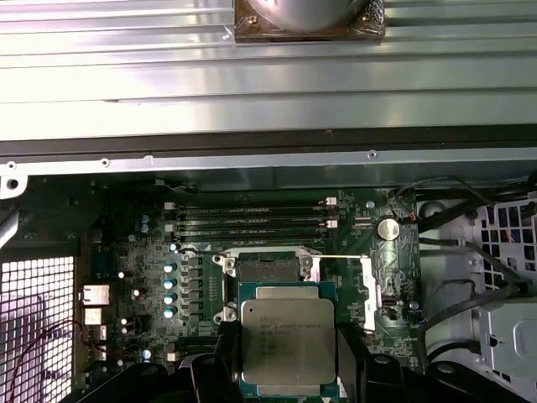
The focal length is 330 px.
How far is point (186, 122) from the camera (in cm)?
34.6
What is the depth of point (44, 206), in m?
0.21
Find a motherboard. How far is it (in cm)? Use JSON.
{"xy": [189, 262], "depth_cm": 30.7}
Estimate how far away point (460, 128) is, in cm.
16.9
